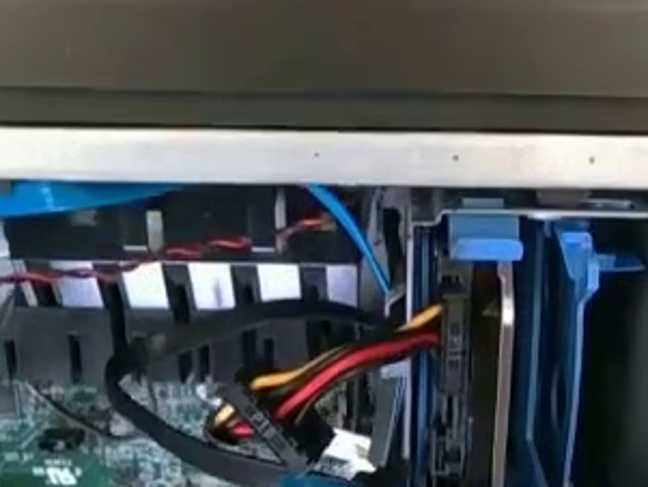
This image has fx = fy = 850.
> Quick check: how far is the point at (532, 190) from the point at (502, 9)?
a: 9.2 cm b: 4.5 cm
b: 4.5 cm
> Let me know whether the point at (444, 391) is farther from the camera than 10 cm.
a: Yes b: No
a: Yes
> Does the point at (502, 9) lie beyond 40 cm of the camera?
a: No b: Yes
a: No
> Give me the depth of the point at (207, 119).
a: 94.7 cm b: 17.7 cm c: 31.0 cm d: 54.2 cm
b: 17.7 cm
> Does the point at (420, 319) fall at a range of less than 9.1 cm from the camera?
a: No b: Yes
a: No
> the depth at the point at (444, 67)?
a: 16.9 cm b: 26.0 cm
a: 16.9 cm
